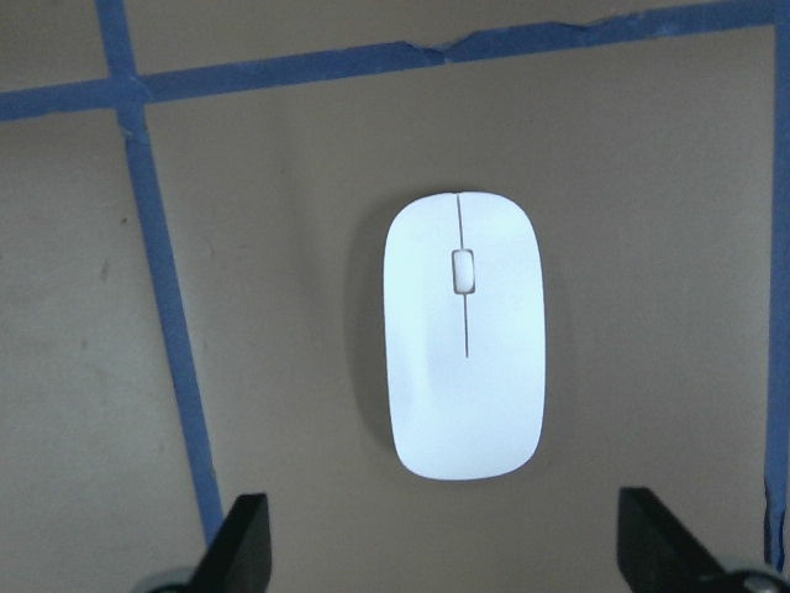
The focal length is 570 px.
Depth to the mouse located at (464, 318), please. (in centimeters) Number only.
20.2
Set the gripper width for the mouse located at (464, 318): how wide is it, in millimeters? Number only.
57
